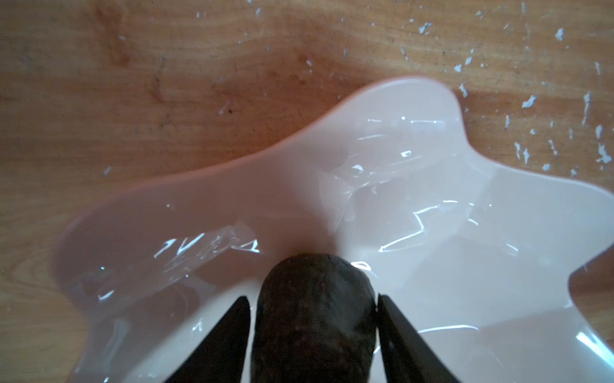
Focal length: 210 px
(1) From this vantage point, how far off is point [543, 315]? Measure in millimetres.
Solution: 118
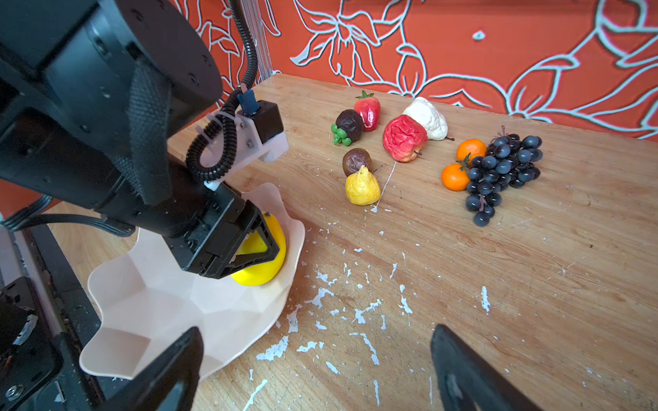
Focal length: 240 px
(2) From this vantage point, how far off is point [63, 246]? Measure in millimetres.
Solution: 391
